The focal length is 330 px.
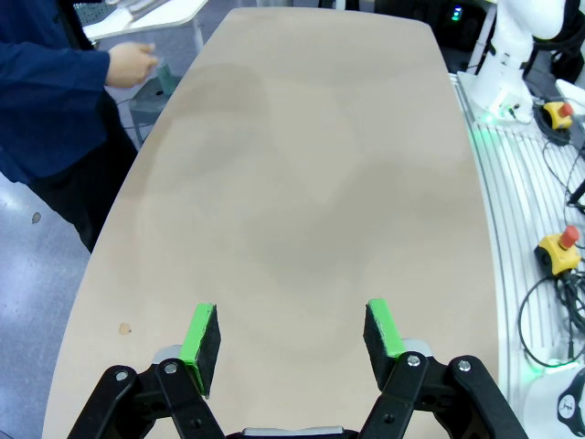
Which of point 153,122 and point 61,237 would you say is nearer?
point 153,122

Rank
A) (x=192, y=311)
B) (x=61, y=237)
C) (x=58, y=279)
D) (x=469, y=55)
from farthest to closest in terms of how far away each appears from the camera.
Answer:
(x=469, y=55), (x=61, y=237), (x=58, y=279), (x=192, y=311)

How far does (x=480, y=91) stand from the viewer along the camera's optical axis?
76.8 cm

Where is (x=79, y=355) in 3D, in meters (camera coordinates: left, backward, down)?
(0.291, -0.367, 0.179)

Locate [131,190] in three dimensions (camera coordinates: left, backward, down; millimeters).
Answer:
(265, -505, -58)

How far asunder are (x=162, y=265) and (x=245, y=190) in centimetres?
16.6

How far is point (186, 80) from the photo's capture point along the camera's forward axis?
0.66 meters

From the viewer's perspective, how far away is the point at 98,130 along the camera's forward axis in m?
0.58

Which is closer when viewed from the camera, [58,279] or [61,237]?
[58,279]

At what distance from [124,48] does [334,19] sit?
586 millimetres

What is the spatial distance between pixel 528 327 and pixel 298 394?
0.47 m

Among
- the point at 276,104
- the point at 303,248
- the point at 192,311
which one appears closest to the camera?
the point at 192,311

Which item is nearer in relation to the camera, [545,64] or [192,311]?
[192,311]

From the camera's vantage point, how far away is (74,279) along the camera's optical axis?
4.480 feet

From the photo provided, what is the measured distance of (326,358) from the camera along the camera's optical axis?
369mm

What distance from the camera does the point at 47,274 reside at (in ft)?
4.52

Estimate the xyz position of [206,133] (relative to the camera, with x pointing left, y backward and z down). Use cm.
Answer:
(15.2, -56.3, -16.3)

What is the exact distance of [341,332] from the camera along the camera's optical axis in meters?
0.39

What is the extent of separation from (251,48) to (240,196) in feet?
1.45

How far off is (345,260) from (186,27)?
3006 mm

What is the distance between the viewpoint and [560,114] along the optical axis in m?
0.72

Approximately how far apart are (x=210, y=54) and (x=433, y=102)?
1.717ft

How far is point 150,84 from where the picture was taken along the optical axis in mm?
1422
